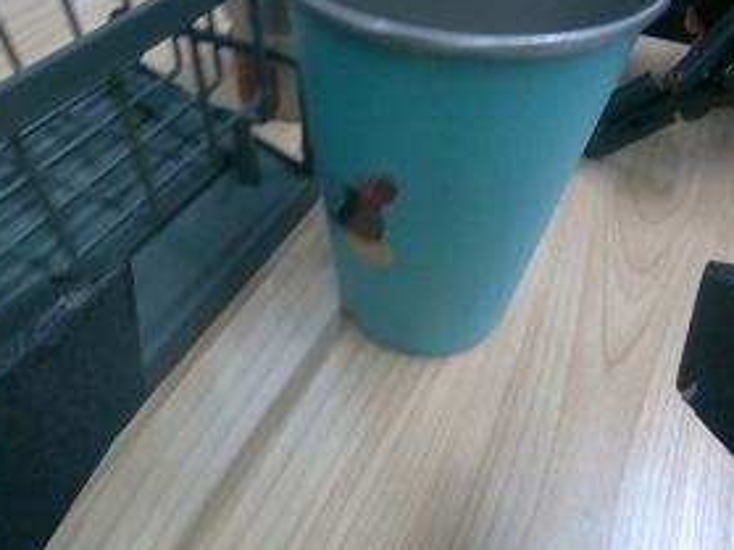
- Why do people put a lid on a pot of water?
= To make it boil faster
- distance camera the spot at pixel column 311, row 9
In cm, please. Just the number.
= 10.4
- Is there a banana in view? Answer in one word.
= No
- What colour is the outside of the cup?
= The outside of the cup is teal.
- Check whether the distance from the camera to the cup at column 443, row 169 exceeds 6 centimetres. Reply YES or NO.
= YES.
- Is it more than 5 centimetres from the camera to the spot at pixel column 340, row 11? Reply YES or NO.
= YES.
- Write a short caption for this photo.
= A metal-rimmed cup stands on a wood-grain surface beside a dark wire rack.
